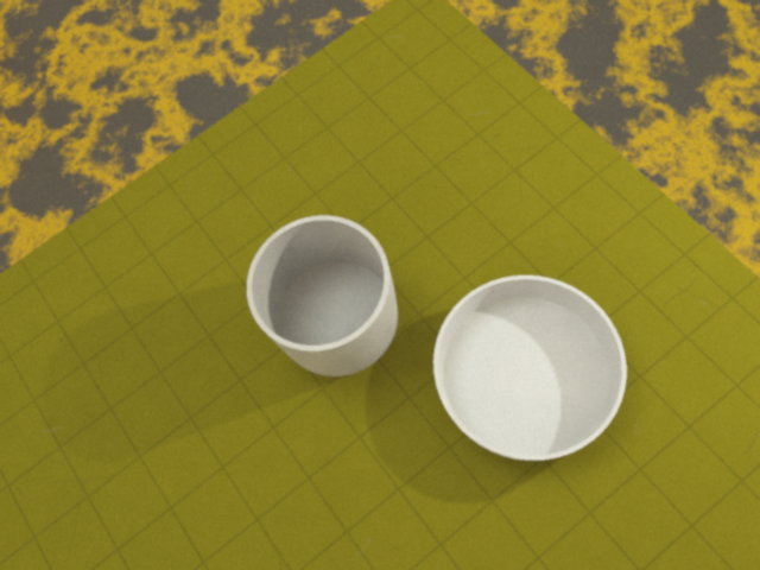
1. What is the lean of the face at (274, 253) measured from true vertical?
Approximately 0 degrees
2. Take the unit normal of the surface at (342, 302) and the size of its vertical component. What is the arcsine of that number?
Approximately 90 degrees
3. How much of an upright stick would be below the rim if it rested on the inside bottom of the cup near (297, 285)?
Approximately 6.6 cm
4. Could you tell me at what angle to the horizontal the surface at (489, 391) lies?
Approximately 0 degrees
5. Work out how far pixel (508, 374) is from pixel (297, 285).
Approximately 16.3 cm
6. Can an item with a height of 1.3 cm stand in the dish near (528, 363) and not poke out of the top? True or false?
True
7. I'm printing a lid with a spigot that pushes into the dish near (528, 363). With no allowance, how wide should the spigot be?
Approximately 11.6 cm
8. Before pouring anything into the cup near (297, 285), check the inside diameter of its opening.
Approximately 8.4 cm
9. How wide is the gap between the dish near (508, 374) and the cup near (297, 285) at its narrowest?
Approximately 3.2 cm
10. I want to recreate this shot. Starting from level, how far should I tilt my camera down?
Approximately 68 degrees
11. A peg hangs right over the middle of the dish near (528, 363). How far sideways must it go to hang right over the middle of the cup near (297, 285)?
Approximately 13.7 cm
